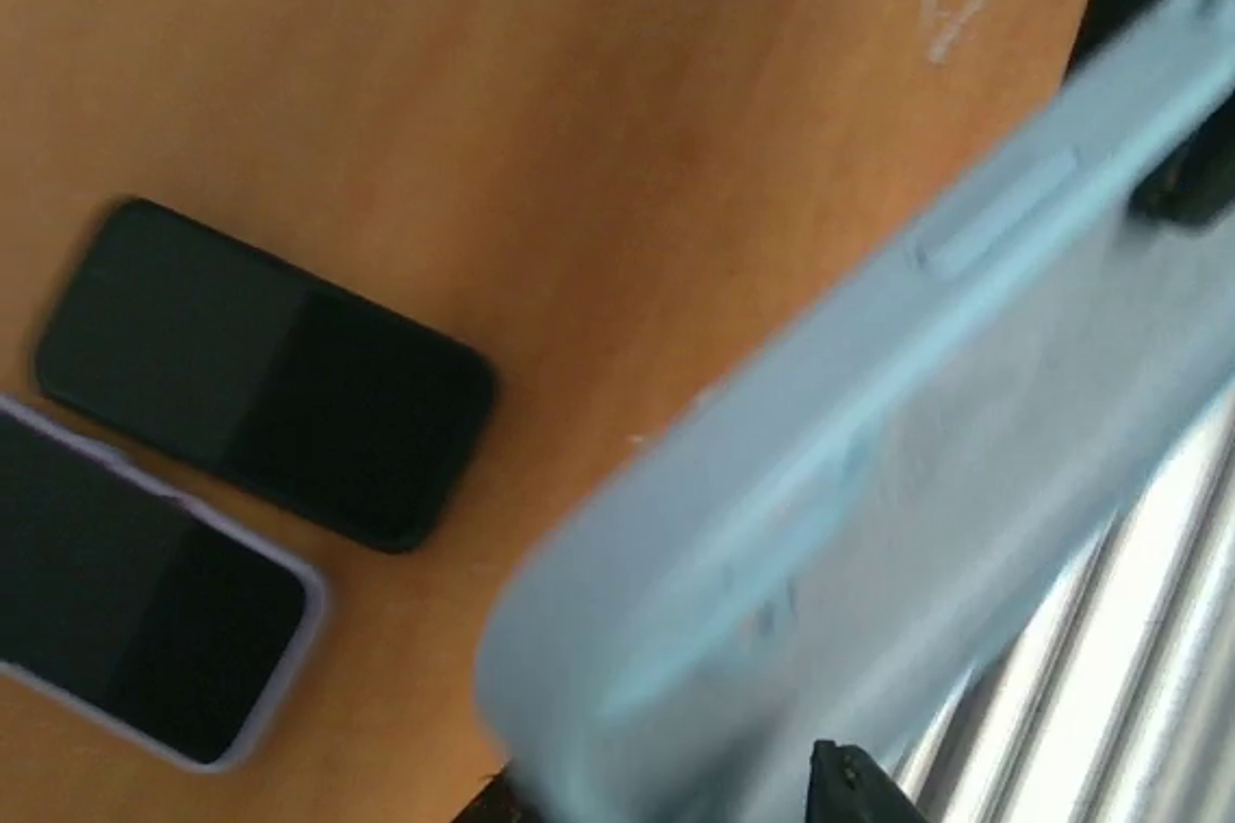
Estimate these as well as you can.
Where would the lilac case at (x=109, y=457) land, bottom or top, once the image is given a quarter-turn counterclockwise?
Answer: Bottom
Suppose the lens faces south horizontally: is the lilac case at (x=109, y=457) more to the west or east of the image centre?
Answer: East
